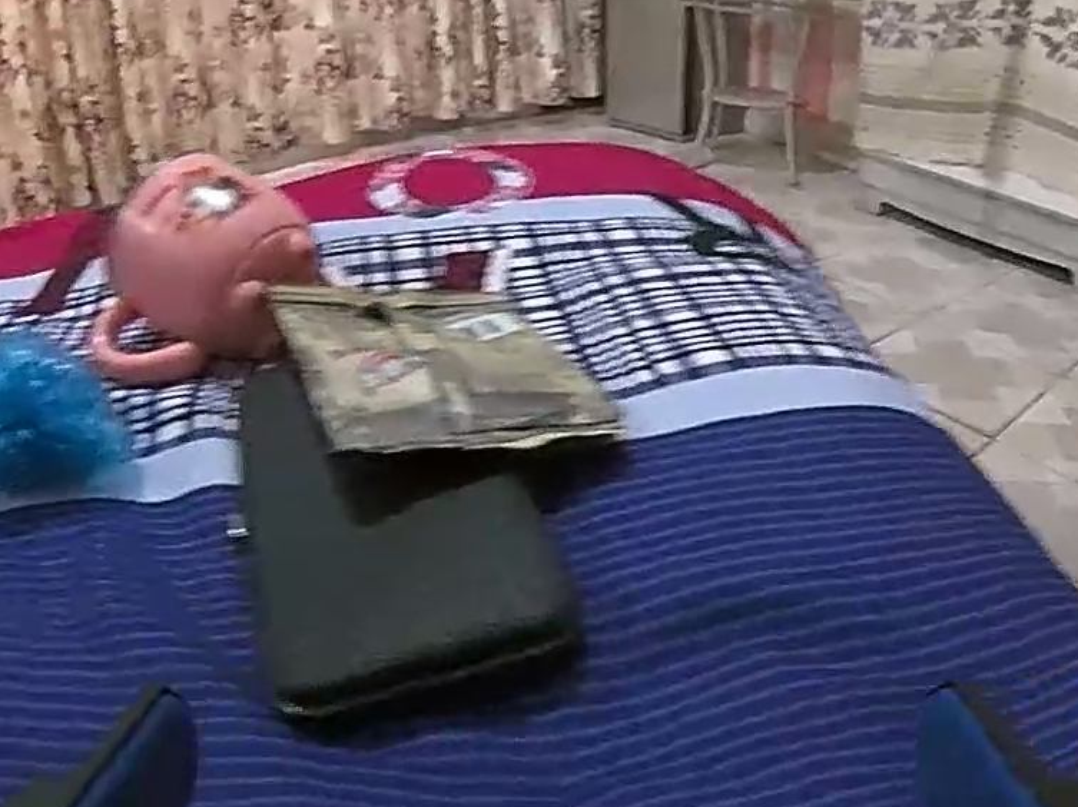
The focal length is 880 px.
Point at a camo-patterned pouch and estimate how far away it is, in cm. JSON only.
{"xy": [450, 371], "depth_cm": 27.5}
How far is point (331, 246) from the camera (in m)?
0.406
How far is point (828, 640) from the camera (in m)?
0.212
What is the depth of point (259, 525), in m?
0.238
